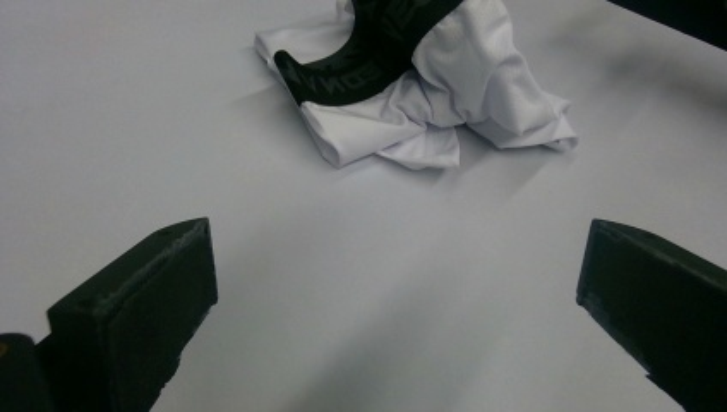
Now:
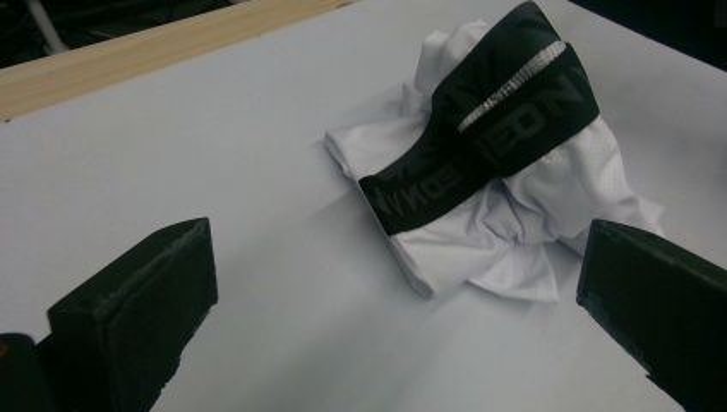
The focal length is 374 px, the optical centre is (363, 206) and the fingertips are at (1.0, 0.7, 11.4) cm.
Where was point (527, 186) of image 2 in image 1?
[430, 60]
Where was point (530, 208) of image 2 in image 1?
[437, 86]
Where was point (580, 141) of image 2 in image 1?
[469, 3]
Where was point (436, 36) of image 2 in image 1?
out of view
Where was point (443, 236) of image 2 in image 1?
[356, 114]
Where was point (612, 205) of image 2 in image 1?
[500, 64]
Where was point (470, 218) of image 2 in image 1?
[385, 103]
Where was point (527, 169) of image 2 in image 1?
[425, 38]
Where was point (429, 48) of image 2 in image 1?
out of view
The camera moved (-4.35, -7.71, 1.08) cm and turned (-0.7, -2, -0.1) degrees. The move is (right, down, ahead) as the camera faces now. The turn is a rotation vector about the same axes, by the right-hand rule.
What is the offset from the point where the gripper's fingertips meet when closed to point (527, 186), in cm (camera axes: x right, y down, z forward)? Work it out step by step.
In image 1: (430, 60)
Lens distortion: small
Without the rotation = (430, 60) rotated by (0.7, 2, 0.1) degrees = (444, 54)
Parallax in y = 54 - 186 = -132 px
Pixels from centre = 54 - 206 = -152 px
Depth = (focal length · move down - pixels from centre · move ahead) / parallax = (374 · (-7.71) - (-152) · 1.08) / (-132) = (-2883.54 - (-164.16)) / (-132) = -2719.38 / (-132) = 20.6 cm
Right of the camera = (x - centre x) · depth / focal length = (527 - 363) · 20.6 / 374 = 9.0 cm
Down from the camera = (y - centre y) · depth / focal length = (186 - 206) · 20.6 / 374 = -1.1 cm
Offset = (right, down, depth) - fingertips = (9.0, -1.1, 20.6) - (1.0, 0.7, 11.4) = (8.0, -1.8, 9.2) cm
Is that point where the fingertips would close? no
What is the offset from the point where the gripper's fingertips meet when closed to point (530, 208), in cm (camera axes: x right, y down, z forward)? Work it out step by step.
In image 1: (437, 86)
Lens distortion: small
Without the rotation = (437, 86) rotated by (0.7, 2, 0.1) degrees = (451, 80)
Parallax in y = 80 - 208 = -128 px
Pixels from centre = 80 - 206 = -126 px
Depth = (focal length · move down - pixels from centre · move ahead) / parallax = (374 · (-7.71) - (-126) · 1.08) / (-128) = (-2883.54 - (-136.08)) / (-128) = -2747.46 / (-128) = 21.5 cm
Right of the camera = (x - centre x) · depth / focal length = (530 - 363) · 21.5 / 374 = 9.6 cm
Down from the camera = (y - centre y) · depth / focal length = (208 - 206) · 21.5 / 374 = 0.1 cm
Offset = (right, down, depth) - fingertips = (9.6, 0.1, 21.5) - (1.0, 0.7, 11.4) = (8.6, -0.6, 10.1) cm
Is that point where the fingertips would close? no
